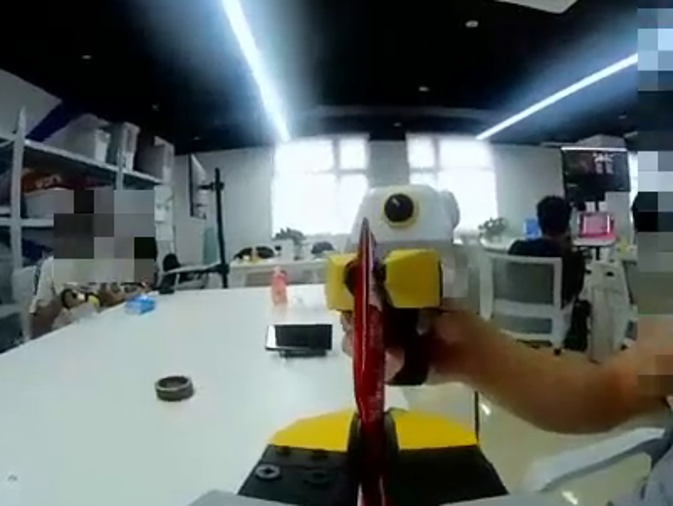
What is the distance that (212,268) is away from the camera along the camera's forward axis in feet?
7.129

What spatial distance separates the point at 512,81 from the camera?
3.273m

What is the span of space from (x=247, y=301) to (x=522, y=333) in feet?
5.454

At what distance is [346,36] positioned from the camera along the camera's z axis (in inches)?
103.37

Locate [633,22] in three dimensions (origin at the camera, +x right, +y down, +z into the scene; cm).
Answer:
(232.0, -189.9, 162.0)

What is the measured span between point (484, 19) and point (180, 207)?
14.765 feet

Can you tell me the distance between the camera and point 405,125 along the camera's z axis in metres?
5.162

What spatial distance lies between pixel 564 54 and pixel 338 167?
3.600 metres

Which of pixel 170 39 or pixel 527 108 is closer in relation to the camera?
pixel 170 39

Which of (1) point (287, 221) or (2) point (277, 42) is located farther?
(1) point (287, 221)

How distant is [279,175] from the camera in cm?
529.9

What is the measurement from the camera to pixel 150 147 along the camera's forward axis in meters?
4.060

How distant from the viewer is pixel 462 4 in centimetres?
203.0

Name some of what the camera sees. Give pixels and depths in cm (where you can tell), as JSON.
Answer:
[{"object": "small black ring", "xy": [173, 387]}, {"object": "red coffee pouch", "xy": [368, 395]}, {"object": "dark phone", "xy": [301, 337], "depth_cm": 85.4}, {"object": "white table", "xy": [61, 429]}]

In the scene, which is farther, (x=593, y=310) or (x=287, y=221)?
(x=287, y=221)

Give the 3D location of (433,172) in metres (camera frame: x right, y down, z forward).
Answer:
(1.510, -1.271, 5.323)

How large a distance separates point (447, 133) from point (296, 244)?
3.362 metres

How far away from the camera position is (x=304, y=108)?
420.3 centimetres
